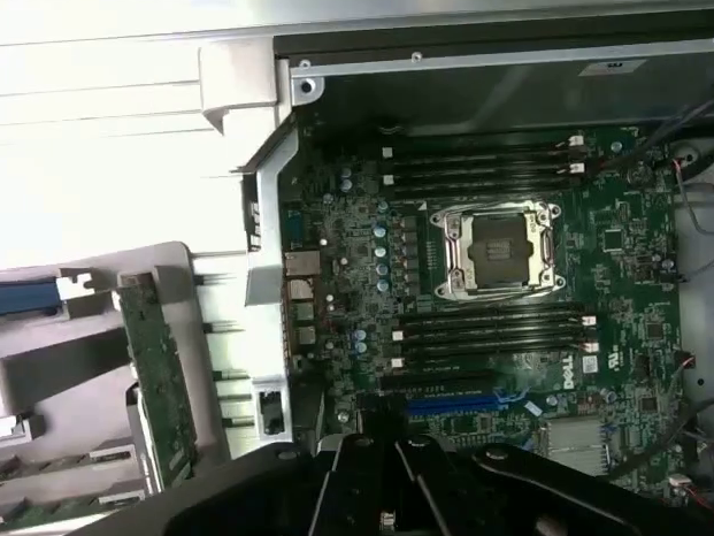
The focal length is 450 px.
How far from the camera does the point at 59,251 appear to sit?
36.9 centimetres

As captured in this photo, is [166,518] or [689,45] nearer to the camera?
[166,518]

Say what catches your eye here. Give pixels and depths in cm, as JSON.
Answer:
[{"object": "processor socket", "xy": [494, 252], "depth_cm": 35.4}, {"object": "upright dark expansion card", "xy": [155, 372], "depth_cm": 31.0}]

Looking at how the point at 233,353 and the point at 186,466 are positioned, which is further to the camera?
the point at 233,353

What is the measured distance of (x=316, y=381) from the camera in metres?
0.34

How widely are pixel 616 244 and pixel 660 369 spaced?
0.351 ft

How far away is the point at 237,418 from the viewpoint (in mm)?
372

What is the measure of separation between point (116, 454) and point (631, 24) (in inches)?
17.31

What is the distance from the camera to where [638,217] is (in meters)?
0.36

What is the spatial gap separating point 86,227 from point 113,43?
0.15 meters

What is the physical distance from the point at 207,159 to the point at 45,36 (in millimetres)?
169

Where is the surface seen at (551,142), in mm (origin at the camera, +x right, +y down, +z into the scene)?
(152, -99, 354)

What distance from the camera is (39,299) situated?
307mm

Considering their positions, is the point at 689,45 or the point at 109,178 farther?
the point at 109,178

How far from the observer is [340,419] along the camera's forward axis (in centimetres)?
35.7

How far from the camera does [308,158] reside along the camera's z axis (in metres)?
0.36

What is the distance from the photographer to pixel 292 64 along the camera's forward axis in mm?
208

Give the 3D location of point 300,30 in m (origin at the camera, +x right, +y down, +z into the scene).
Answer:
(-0.046, -0.195, 0.371)
